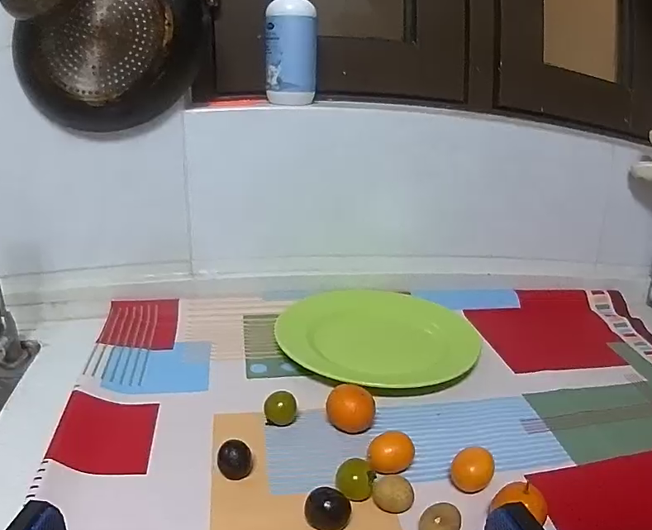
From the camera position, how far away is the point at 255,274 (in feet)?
2.012

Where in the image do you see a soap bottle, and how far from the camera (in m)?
(291,35), 0.541 m

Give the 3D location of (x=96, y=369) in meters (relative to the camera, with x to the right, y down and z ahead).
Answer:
(-0.222, 0.096, 0.447)

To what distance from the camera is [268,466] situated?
0.350 metres

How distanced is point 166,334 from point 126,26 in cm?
34.4

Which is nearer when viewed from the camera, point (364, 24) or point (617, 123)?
point (364, 24)

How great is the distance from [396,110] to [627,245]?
42.5 centimetres

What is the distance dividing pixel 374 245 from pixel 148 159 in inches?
11.54

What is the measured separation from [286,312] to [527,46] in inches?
20.00

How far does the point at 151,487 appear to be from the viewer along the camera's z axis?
31.9 cm

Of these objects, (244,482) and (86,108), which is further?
(86,108)

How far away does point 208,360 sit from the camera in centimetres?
49.5

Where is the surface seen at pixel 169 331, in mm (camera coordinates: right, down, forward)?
(-175, 72, 546)

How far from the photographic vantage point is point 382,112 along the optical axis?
1.916 feet

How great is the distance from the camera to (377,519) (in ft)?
0.997

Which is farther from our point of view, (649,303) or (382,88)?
(649,303)

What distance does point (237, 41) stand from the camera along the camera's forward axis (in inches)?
23.19

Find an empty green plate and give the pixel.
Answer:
(377, 338)

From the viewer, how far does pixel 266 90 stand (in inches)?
24.18
